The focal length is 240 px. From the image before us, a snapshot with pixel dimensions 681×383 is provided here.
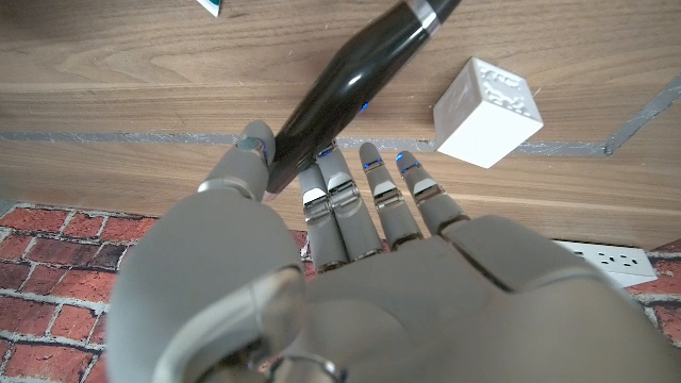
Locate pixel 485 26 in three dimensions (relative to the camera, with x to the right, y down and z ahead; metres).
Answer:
(0.113, -0.119, 0.178)

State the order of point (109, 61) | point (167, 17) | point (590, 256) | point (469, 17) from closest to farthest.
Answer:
1. point (469, 17)
2. point (167, 17)
3. point (109, 61)
4. point (590, 256)

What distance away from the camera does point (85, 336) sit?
503 millimetres

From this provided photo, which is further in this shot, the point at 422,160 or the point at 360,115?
the point at 422,160

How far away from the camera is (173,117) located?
305 mm

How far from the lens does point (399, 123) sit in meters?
0.261

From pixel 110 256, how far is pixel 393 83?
73.3cm

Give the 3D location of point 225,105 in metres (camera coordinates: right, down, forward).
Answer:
(-0.129, -0.099, 0.278)

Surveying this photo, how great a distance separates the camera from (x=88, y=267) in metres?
0.569

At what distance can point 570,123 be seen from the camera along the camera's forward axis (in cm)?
23.1

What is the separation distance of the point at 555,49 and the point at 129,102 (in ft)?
1.457

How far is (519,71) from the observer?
0.657ft

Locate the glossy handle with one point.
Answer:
(351, 73)

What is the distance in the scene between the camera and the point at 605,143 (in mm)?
243

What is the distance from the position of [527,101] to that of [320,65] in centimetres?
17.5

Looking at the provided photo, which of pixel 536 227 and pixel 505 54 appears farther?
pixel 536 227

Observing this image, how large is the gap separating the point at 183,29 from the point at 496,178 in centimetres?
37.8

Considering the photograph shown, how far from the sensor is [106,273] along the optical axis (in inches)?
21.83

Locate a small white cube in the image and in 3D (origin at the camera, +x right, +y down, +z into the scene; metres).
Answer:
(490, 98), at (0.116, -0.069, 0.178)
